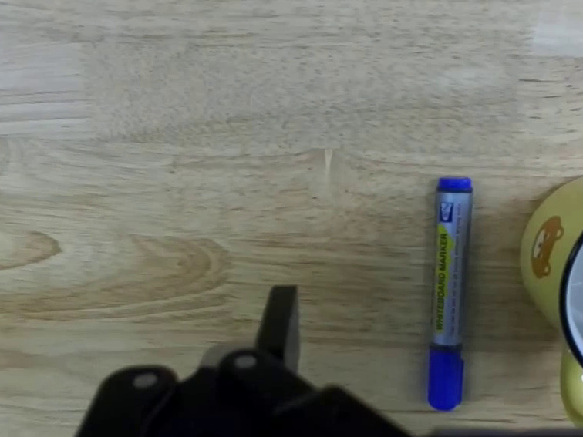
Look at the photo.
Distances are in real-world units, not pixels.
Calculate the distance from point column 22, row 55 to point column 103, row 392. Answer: 26.3cm.
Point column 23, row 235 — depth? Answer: 33.1cm.
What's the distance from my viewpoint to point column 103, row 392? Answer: 10.7cm.
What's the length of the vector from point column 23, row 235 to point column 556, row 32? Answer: 30.6cm.
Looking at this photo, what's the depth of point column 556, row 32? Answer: 28.1cm.
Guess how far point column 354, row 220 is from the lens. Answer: 30.7cm.
